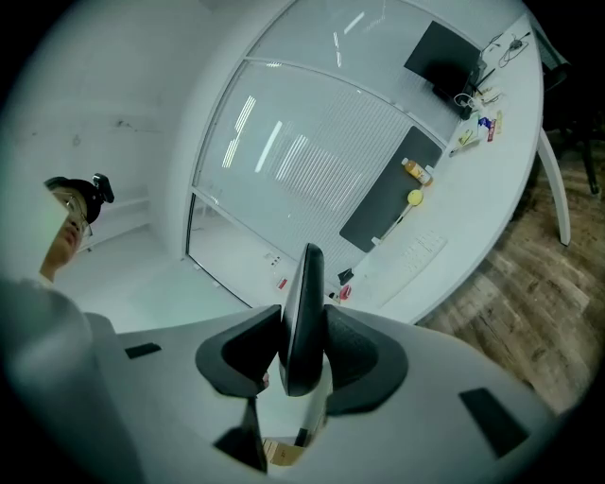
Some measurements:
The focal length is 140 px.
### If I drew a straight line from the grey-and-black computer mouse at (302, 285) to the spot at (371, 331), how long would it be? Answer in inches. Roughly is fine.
approximately 2 in

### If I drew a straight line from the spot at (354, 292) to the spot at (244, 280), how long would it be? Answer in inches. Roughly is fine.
approximately 67 in

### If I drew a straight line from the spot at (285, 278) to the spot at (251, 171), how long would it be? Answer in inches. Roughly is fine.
approximately 68 in

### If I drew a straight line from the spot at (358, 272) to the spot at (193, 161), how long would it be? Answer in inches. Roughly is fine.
approximately 61 in

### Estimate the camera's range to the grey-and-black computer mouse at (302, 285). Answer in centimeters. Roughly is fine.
approximately 10 cm

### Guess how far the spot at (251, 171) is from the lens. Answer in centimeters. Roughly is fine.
approximately 87 cm

